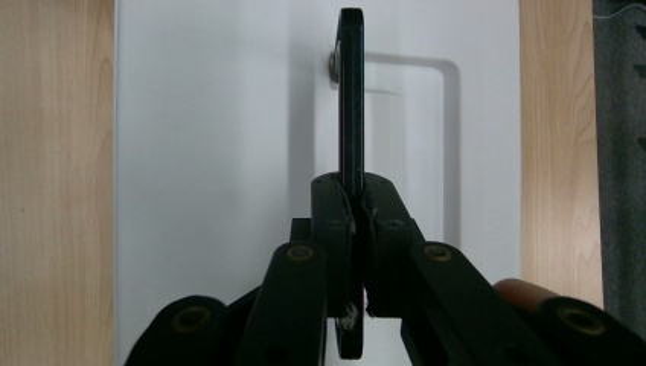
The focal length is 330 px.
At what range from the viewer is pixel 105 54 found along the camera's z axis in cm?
26.4

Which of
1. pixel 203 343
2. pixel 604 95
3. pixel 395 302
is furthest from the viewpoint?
pixel 604 95

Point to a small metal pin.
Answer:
(332, 64)

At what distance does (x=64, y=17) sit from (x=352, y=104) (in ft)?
0.934

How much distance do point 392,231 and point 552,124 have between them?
34.8 centimetres

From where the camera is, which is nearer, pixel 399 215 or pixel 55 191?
pixel 399 215

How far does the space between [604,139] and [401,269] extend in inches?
54.59

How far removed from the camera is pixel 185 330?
0.055 meters

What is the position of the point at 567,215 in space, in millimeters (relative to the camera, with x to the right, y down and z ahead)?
(256, 33, 341)

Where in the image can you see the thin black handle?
(351, 92)

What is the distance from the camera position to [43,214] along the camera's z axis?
0.841ft

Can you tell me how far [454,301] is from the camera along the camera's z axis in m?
0.059

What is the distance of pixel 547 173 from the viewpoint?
33.7 cm

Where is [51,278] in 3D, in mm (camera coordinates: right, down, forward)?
(-212, 74, 257)

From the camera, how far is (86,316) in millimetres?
261

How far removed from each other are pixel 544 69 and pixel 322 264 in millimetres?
377

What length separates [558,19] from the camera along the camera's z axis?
0.341 metres

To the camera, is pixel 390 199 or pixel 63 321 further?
pixel 63 321

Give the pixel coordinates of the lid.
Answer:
[220,153]

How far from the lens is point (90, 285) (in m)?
0.262
